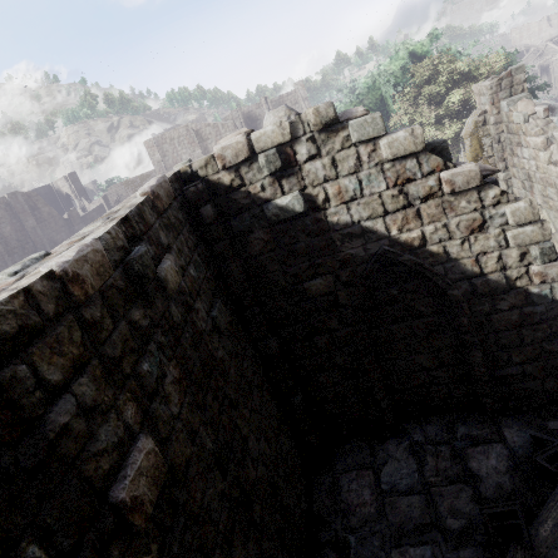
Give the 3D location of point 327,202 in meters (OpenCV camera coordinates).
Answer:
(0.83, -1.37, 7.06)

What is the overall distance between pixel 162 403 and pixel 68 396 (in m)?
1.32

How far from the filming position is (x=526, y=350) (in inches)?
324

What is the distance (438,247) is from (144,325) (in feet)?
17.9

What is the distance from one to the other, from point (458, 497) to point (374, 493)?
1440 mm

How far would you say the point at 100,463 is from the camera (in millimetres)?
2860

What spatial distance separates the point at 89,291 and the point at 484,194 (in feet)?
21.3

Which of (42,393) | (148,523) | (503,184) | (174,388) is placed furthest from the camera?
(503,184)

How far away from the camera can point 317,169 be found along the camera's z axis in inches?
269

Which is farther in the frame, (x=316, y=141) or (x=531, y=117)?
(x=531, y=117)

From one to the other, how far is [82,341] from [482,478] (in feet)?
25.2

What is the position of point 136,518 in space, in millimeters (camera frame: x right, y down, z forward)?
(-1046, 1713, 2963)

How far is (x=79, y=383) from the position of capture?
9.27 ft

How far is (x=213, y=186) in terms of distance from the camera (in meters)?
6.95

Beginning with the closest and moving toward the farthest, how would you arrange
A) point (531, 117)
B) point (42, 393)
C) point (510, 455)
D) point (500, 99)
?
1. point (42, 393)
2. point (510, 455)
3. point (531, 117)
4. point (500, 99)

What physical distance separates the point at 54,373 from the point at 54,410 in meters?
0.24

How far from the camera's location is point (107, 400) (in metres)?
3.09

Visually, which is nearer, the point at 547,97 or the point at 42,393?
the point at 42,393

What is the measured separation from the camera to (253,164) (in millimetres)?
6809

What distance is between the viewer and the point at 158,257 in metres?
4.73

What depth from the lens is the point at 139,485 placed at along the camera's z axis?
10.1 feet

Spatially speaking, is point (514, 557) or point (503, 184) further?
point (503, 184)

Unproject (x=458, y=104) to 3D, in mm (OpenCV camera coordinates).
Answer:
(11841, -11755, 27112)
